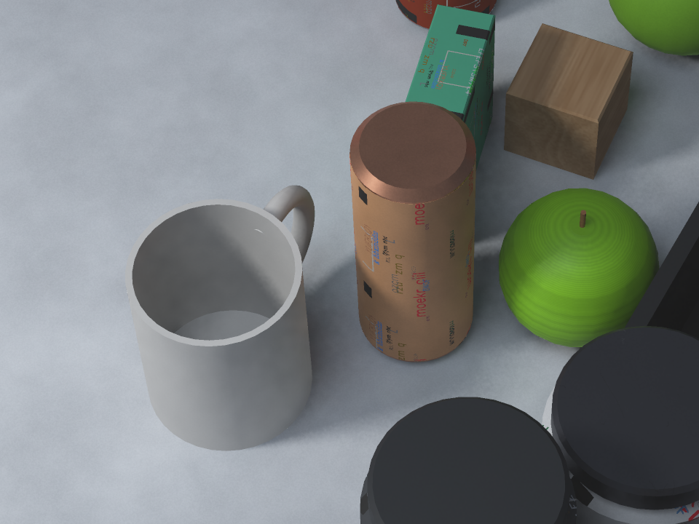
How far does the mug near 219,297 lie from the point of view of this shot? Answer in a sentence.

The range from the camera to the mug near 219,297 is 41.1 inches.

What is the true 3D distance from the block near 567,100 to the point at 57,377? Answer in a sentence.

A straight line from the block near 567,100 to the point at 57,377 would be 10.7 inches long.

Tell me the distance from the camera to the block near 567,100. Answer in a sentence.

The block near 567,100 appears at a camera distance of 41.9 inches.

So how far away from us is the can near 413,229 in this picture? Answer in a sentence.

The distance between the lens and the can near 413,229 is 37.3 inches.

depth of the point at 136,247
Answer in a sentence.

The distance between the lens and the point at 136,247 is 38.3 inches.

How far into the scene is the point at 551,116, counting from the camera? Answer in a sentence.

The depth of the point at 551,116 is 42.0 inches.

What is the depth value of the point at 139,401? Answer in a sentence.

Measured from the camera, the point at 139,401 is 40.7 inches away.

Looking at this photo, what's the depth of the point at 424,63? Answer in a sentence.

From the lens, the point at 424,63 is about 40.8 inches away.

